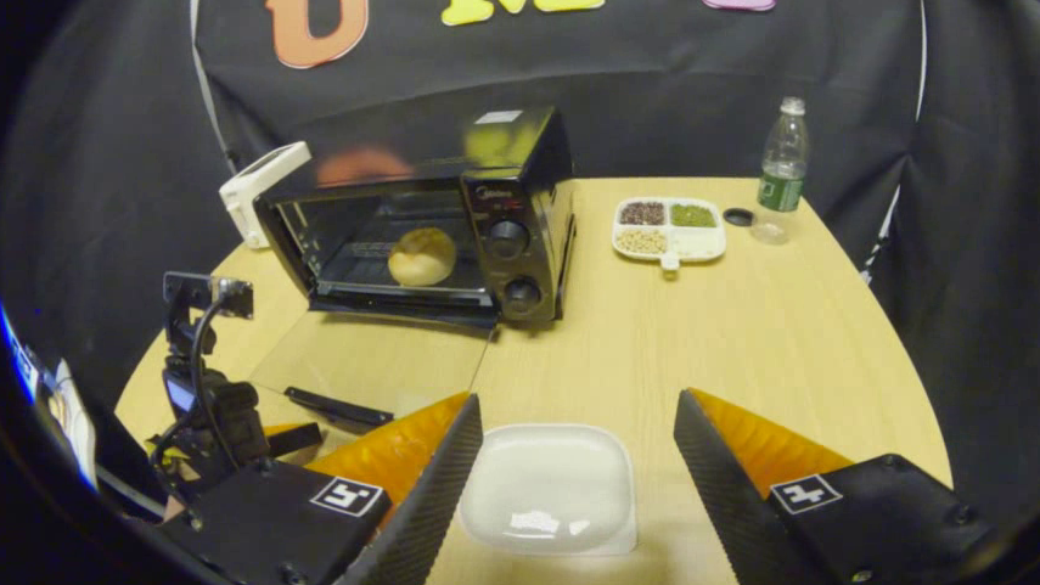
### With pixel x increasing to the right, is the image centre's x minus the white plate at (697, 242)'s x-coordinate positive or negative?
negative

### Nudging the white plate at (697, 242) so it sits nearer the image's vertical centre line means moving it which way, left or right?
left

